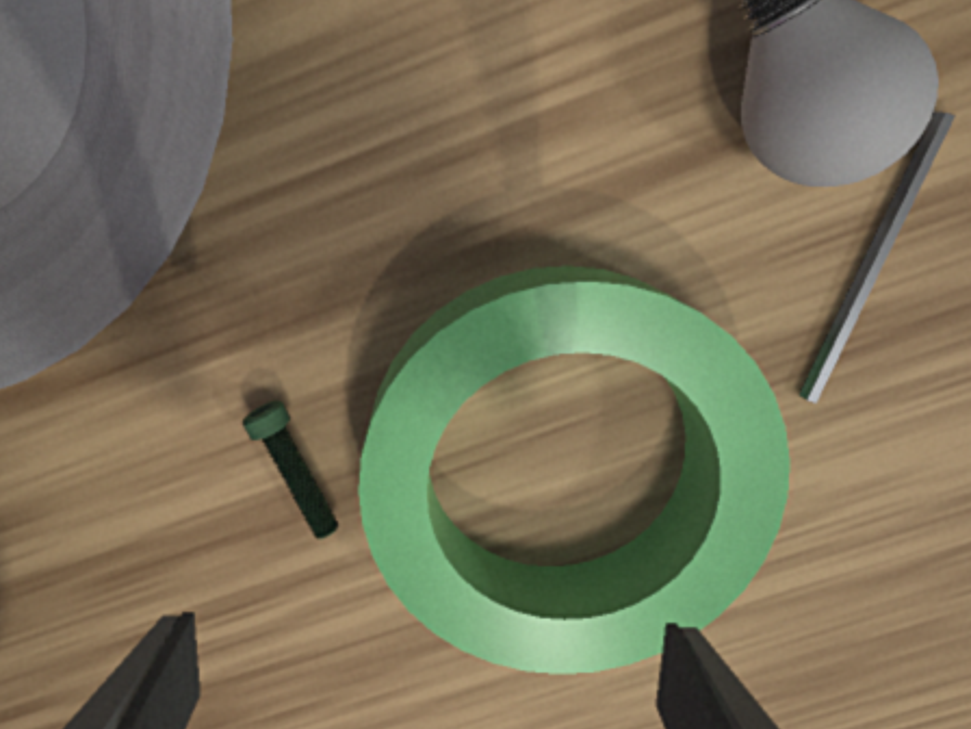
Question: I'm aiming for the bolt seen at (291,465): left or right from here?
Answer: For the bolt seen at (291,465), it's left.

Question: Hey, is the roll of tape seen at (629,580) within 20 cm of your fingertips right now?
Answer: Yes

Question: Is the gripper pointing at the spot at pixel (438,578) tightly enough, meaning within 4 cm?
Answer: Yes

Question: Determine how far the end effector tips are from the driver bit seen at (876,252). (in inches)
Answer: The fingertips are 6.0 in from the driver bit seen at (876,252).

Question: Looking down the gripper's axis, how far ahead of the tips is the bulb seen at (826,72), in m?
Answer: About 0.043 m.

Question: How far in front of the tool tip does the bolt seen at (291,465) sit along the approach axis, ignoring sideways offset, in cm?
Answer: Approx. 6.7 cm.

